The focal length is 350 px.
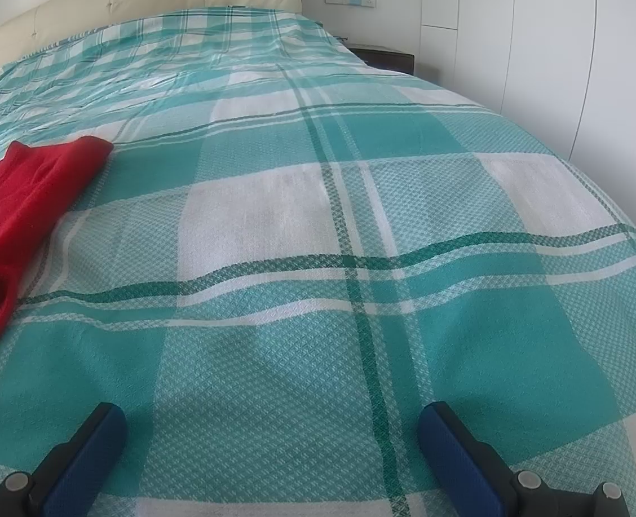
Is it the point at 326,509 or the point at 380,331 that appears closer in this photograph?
the point at 326,509

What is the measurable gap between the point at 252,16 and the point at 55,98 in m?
0.802

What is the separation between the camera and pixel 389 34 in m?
1.509

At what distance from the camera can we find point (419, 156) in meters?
0.195

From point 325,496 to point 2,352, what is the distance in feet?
0.446

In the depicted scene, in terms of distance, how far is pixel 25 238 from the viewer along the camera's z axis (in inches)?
5.52

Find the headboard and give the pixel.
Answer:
(153, 4)

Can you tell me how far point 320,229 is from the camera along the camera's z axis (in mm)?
154

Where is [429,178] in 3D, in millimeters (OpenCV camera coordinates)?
(60, -44, 177)

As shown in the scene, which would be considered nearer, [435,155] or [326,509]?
[326,509]

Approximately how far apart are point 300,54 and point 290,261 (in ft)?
2.600

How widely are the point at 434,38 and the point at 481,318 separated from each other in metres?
1.790

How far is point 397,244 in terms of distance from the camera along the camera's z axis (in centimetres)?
14.6

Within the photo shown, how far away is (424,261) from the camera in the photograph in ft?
0.453

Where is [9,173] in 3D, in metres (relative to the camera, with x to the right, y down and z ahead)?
(-0.270, -0.091, 0.215)

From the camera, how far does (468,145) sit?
205 millimetres

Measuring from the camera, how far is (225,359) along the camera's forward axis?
10.4 centimetres

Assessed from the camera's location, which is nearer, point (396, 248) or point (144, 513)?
point (144, 513)

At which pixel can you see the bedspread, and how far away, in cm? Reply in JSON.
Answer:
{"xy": [322, 286], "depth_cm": 13.0}
